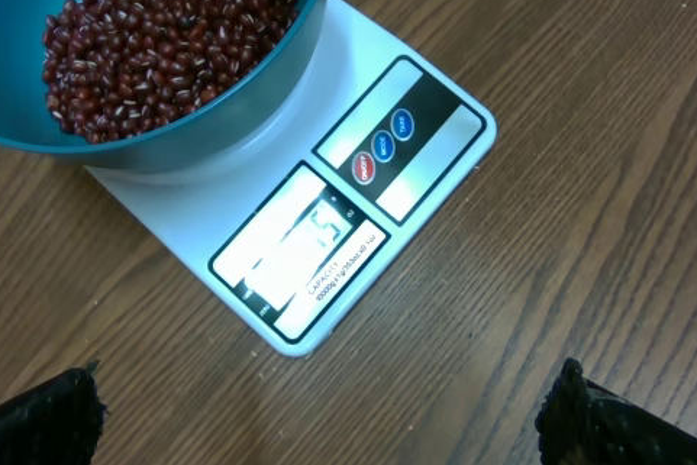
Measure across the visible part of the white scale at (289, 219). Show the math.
Real span ~ 15.2 cm
Opposite edges: (191, 271), (404, 44)
Apparent span = sqrt((404 - 191)**2 + (271 - 44)**2) = 311 px
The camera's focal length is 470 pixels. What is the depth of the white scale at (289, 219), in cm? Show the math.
Distance = focal length * real span / apparent span = 470 * 15.2 / 311 = 23.0 cm
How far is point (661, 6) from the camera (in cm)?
24.9
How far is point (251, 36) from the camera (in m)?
0.205
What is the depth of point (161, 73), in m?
0.199
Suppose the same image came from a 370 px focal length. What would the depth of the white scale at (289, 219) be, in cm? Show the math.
Distance = focal length * real span / apparent span = 370 * 15.2 / 311 = 18.1 cm
